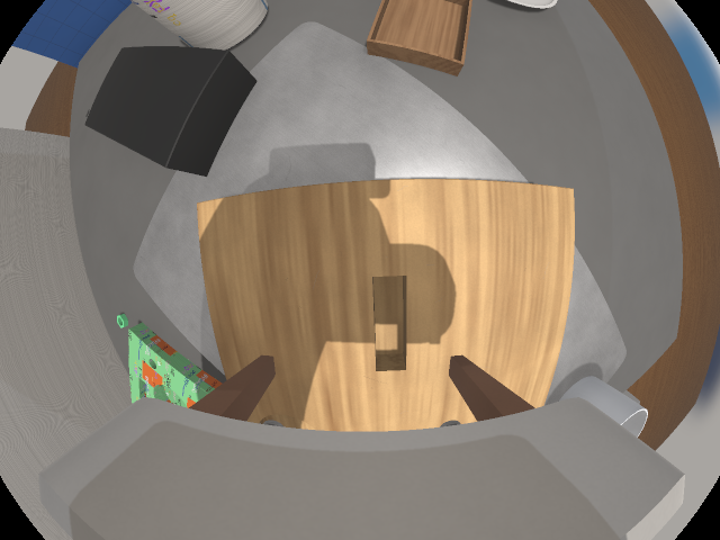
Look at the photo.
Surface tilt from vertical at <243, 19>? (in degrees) 0°
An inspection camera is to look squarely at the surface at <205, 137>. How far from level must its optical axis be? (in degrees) 0°
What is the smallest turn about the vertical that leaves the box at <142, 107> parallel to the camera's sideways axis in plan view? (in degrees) 28°
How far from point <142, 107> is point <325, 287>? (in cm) 18 cm
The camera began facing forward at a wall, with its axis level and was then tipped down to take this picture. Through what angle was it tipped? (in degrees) 79°
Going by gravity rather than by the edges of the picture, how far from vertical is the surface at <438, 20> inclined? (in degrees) 90°
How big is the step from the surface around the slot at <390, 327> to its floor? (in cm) 2 cm
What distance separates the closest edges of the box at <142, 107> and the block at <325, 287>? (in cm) 3 cm
